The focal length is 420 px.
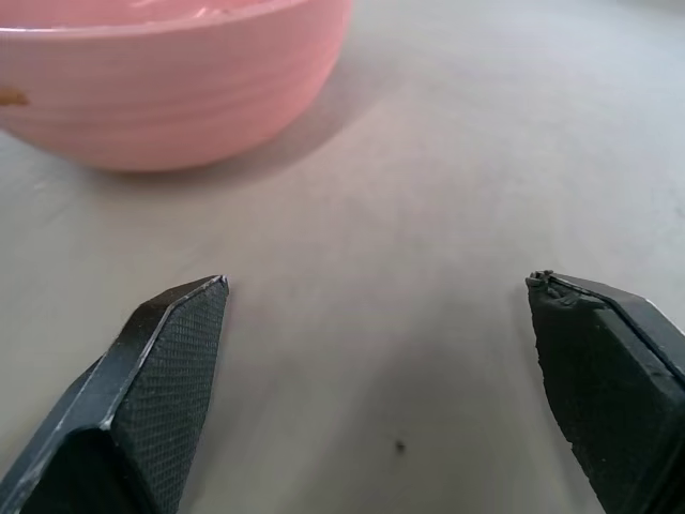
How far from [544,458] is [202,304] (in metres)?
0.074

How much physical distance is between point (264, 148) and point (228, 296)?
0.062 m

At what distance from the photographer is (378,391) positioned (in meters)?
0.093

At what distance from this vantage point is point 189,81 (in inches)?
3.87

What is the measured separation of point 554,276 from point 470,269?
0.027m

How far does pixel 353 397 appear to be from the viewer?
92 millimetres

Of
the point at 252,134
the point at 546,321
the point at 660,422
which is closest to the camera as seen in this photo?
the point at 660,422

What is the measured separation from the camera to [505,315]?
0.349ft

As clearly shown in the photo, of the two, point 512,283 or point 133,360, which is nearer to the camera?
point 133,360

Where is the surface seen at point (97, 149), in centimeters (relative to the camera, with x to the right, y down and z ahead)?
(-6.3, -2.8, 11.0)

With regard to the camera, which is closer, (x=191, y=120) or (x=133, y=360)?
(x=133, y=360)

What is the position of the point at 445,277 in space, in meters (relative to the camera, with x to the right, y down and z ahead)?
(0.029, 0.006, 0.114)

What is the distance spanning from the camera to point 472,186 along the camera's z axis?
13.8cm

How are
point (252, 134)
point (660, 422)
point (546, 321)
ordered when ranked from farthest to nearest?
point (252, 134) → point (546, 321) → point (660, 422)

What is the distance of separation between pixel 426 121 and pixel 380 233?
0.061 meters

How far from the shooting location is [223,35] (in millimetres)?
93

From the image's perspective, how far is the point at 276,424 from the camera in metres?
0.089

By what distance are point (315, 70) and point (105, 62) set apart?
0.056m

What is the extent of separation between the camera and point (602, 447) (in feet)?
0.228

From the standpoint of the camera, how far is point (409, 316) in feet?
0.348

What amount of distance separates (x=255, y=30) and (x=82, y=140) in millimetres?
53

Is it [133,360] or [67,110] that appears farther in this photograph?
[67,110]

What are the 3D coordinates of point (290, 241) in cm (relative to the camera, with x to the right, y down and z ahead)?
(-1.4, -0.4, 12.2)
